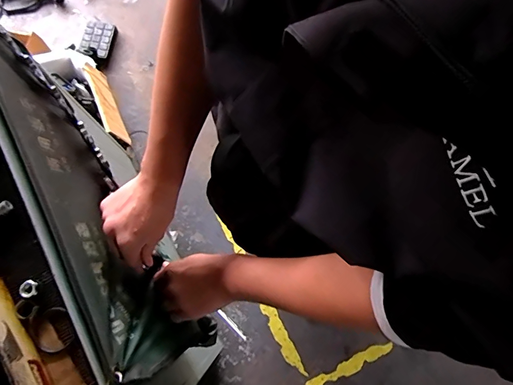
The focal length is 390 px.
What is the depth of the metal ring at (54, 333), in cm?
40.6
